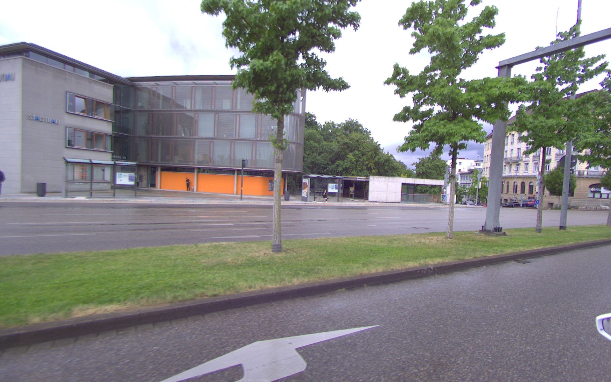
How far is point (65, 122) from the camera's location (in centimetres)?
3011

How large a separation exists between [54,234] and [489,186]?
1438 cm

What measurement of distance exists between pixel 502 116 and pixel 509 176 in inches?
3003

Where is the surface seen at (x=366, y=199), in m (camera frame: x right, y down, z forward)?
(7.29, 0.69, 39.07)

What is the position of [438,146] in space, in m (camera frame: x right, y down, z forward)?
(4.37, -1.51, 10.51)

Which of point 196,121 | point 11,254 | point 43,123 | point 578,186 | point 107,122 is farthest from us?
point 578,186

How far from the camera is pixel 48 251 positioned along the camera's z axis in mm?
6917

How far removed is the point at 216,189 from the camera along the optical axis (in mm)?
39758

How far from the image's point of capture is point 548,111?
11488 mm

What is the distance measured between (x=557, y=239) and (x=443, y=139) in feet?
15.2

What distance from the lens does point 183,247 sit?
7.56 meters

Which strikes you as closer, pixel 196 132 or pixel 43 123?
pixel 43 123

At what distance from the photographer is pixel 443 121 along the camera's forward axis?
938 centimetres

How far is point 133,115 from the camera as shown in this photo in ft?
131

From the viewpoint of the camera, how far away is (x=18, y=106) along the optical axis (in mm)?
26794

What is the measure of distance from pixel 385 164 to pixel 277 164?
41878 millimetres

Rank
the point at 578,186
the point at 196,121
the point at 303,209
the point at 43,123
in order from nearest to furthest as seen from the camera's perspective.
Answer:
the point at 303,209 → the point at 43,123 → the point at 196,121 → the point at 578,186

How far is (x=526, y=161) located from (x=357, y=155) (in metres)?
42.9

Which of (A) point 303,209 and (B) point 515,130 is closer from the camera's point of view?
(B) point 515,130

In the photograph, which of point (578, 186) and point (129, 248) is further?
point (578, 186)

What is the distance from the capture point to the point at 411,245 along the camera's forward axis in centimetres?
822

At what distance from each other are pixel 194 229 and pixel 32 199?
15644 mm

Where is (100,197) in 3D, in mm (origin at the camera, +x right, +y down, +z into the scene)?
(-14364, 311, 21707)
